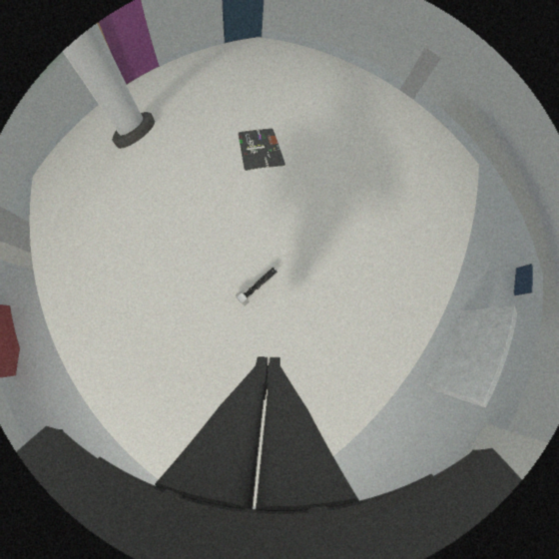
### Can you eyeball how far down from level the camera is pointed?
79°

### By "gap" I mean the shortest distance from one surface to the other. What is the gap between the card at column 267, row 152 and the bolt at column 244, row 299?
13.2 centimetres

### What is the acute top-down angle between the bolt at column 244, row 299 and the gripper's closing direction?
42°

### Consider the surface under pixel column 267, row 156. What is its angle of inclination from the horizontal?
0°

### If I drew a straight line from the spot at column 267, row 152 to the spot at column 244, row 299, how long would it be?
19.7 centimetres

